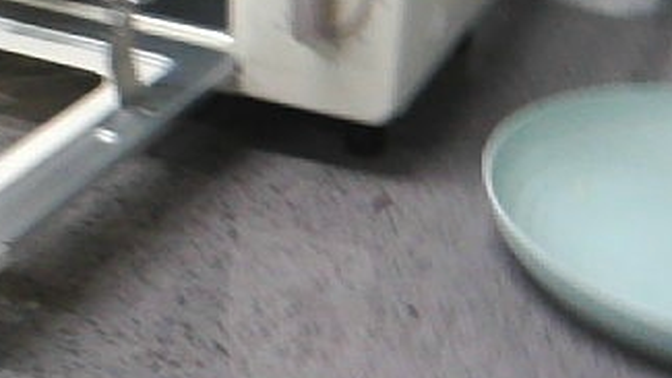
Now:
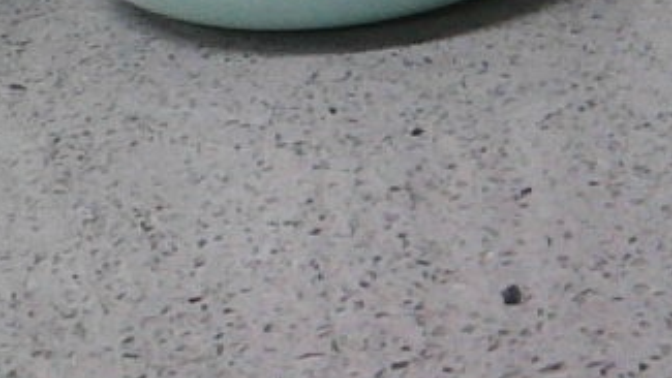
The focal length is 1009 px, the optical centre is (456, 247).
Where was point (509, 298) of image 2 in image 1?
out of view
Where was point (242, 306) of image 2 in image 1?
out of view
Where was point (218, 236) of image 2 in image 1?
out of view
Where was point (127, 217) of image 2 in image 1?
out of view
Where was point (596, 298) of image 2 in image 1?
out of view
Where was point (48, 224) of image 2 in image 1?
out of view
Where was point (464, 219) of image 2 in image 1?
out of view
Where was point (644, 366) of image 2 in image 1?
out of view
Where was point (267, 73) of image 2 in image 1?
out of view
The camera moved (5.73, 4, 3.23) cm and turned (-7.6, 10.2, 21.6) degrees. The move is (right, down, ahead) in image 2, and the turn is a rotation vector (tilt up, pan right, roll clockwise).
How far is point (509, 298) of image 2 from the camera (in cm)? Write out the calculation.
Same point in image 1: out of view, so can't triangulate
Depth by eye ≈ 20.2 cm
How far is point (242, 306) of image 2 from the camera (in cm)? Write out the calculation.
Same point in image 1: out of view, so can't triangulate
Depth by eye ≈ 20.9 cm
